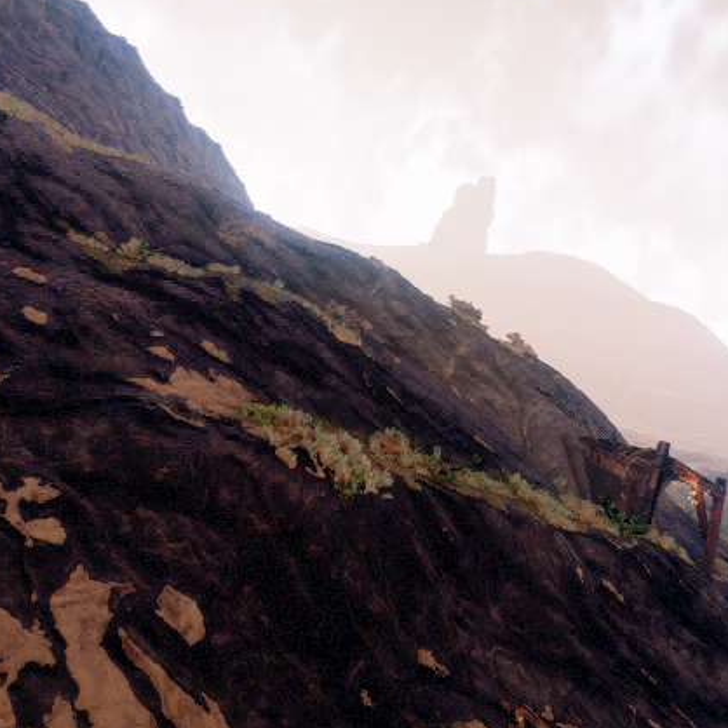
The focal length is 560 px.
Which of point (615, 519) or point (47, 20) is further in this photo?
point (47, 20)

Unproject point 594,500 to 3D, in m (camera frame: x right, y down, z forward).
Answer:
(8.13, 4.81, 22.01)

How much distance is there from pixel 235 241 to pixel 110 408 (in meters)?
8.84

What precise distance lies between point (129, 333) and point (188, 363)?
95cm

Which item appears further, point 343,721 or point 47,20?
point 47,20

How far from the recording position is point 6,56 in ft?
72.3

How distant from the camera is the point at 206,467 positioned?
550cm

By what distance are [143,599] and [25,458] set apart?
1.84m

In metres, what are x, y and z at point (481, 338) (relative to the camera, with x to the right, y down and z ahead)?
(3.65, -0.89, 18.53)

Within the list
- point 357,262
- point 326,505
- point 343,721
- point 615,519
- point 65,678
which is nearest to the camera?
point 65,678

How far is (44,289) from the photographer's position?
297 inches

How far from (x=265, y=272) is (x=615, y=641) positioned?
985cm

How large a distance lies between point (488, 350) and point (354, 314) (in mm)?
6723

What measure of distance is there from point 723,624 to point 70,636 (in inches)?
387

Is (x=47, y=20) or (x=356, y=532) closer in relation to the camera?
(x=356, y=532)

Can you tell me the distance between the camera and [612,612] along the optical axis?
859cm

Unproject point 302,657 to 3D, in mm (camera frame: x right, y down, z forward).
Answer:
(-570, 2517, 5040)

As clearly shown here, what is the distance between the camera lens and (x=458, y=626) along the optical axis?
654cm

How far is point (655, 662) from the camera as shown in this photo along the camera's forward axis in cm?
828

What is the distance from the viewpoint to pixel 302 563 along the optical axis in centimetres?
548

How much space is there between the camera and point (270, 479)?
575 centimetres

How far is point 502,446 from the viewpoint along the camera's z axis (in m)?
13.5

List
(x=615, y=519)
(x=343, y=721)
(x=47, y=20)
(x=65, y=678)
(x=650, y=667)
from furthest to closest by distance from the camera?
(x=47, y=20), (x=615, y=519), (x=650, y=667), (x=343, y=721), (x=65, y=678)
